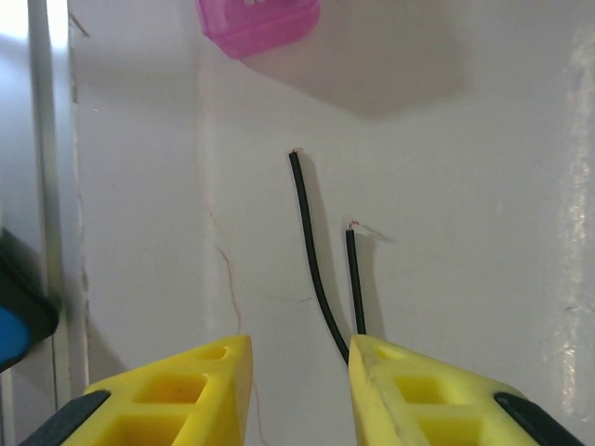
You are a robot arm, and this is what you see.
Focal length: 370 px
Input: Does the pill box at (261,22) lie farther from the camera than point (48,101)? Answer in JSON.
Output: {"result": false}
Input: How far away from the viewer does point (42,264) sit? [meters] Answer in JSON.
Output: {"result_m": 0.157}
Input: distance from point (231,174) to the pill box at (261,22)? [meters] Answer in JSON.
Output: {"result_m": 0.055}
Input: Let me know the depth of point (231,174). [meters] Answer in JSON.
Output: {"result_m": 0.144}
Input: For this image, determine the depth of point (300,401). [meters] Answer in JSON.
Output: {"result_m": 0.146}
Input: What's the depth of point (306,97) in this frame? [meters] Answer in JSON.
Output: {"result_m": 0.138}
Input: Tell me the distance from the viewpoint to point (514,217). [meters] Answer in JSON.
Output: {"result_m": 0.130}
